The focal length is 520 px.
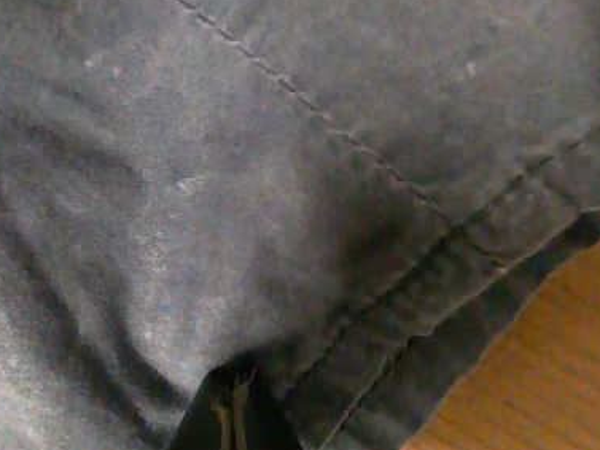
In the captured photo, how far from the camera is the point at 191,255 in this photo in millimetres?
99

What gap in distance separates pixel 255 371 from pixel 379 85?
0.057 m

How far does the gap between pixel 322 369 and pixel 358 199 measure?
32 mm

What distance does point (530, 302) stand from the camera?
89 mm

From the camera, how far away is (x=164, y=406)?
0.347 feet

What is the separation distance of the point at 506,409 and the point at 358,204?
43mm

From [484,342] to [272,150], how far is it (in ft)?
0.158

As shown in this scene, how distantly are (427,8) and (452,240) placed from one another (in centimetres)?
3.7

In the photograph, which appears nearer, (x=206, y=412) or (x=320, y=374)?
(x=206, y=412)

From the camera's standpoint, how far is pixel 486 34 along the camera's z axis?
0.081m

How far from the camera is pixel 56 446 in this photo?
11.1cm

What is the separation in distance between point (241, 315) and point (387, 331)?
1.04 inches

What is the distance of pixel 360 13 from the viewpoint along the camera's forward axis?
8.3cm

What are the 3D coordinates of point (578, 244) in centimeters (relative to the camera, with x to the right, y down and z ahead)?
(4.3, 0.3, 8.6)

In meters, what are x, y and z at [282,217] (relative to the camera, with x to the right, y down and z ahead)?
(-0.003, -0.001, 0.092)

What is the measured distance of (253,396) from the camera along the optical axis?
83mm

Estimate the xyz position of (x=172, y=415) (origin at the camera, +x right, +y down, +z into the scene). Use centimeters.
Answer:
(-2.7, 4.0, 10.6)

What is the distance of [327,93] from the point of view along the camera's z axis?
89mm

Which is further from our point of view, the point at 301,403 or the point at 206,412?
the point at 301,403

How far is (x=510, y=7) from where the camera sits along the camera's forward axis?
0.080 meters
